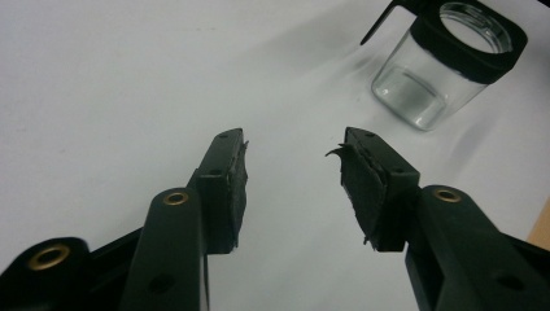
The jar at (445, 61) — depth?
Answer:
~20.2 cm
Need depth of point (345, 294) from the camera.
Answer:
~17.9 cm
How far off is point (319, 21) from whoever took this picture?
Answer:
~30.9 cm
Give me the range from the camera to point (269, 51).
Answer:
~27.1 cm
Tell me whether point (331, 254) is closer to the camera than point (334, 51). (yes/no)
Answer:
yes
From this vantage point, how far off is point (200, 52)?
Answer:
~25.4 cm
